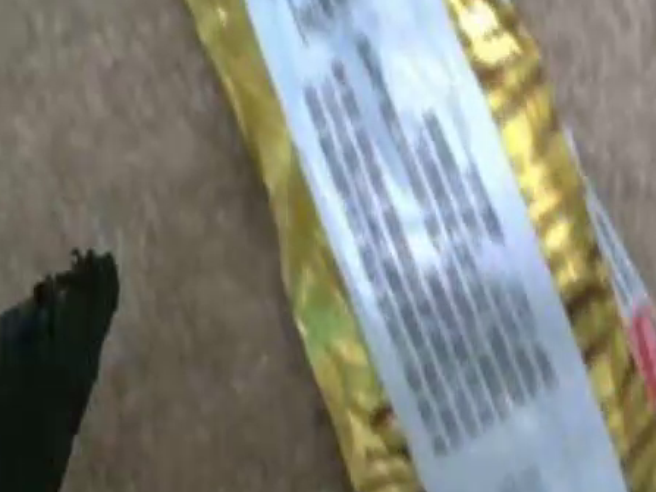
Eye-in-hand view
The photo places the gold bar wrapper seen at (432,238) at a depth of 130 millimetres.
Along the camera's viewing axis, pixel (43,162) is 138 millimetres out.
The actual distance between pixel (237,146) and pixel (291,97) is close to 17 millimetres.
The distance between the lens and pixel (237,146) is 147 millimetres.
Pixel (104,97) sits 143 millimetres from the camera.
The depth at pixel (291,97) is 136 millimetres.
